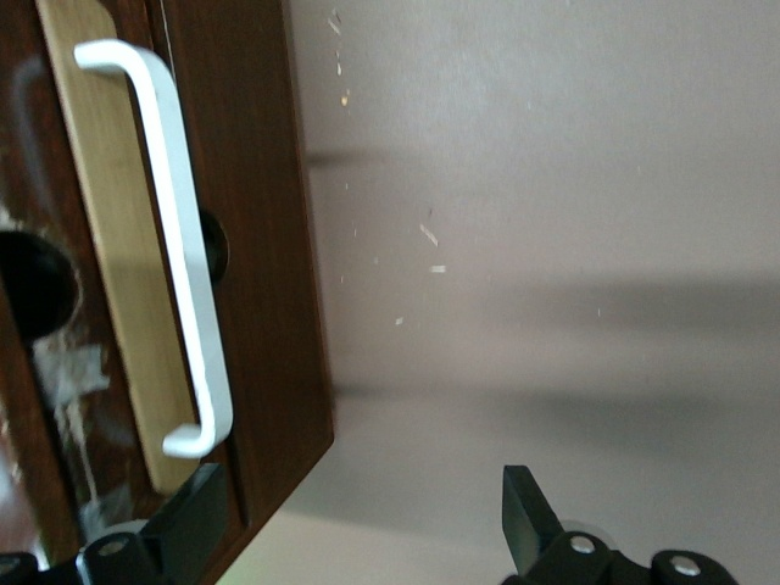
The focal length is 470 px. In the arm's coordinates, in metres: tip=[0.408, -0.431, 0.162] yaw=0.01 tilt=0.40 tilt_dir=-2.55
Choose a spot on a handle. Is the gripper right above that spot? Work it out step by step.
Handle: at (110, 55)
Spot straight below the gripper: (462, 317)
Offset right in the image ≈ -0.098 m
Offset up in the image ≈ 0.143 m
Image right, in the arm's axes = (cos(yaw), sin(yaw)) = (cos(0.01), sin(0.01)) = (1.000, 0.010)
Image up, in the arm's axes = (-sin(yaw), cos(yaw)) = (-0.010, 1.000)
Move = offset right × image right + offset up × image up = -0.098 × (1.000, 0.010) + 0.143 × (-0.010, 1.000) = (-0.099, 0.142) m
Target = tip + move = (0.408, -0.431) + (-0.099, 0.142) = (0.309, -0.289) m
Length of the move = √((-0.099)² + 0.142²) = 0.173 m
Lined up (within 0.02 m)? 0.173 ≥ 0.02, so no
